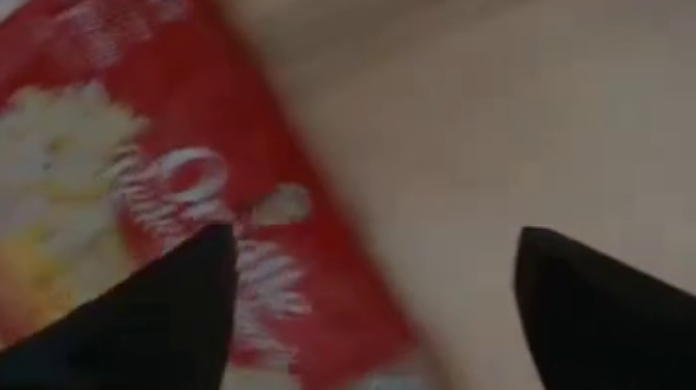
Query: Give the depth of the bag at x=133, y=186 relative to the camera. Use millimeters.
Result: 172 millimeters, roughly.
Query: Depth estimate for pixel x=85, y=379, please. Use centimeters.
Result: Around 5.7 centimeters.
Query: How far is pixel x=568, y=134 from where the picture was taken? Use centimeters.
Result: I'd estimate 17.4 centimeters.
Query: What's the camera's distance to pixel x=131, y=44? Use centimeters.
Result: I'd say 16.2 centimeters.
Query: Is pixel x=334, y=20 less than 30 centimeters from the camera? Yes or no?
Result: Yes.
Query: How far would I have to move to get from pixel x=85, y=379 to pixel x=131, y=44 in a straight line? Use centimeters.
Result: ~12.3 centimeters
